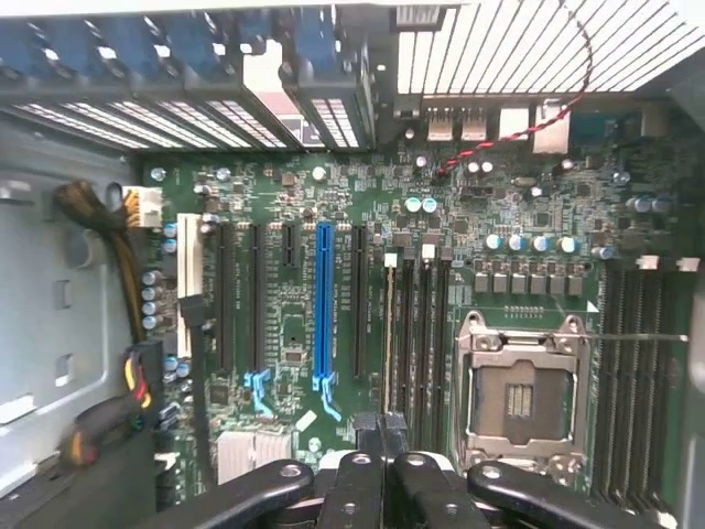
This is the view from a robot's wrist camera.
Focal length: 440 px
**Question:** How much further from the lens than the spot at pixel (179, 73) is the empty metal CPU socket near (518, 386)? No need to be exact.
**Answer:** About 10 centimeters further away.

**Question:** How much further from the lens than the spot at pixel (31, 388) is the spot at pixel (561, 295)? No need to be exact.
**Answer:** About 5 centimeters further away.

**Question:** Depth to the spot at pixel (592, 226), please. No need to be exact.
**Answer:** Somewhere near 24 centimeters.

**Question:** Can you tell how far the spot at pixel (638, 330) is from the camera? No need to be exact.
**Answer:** 24 centimeters or so.

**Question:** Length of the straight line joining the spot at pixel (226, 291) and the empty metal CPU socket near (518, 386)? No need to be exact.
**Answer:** approx 18 centimeters

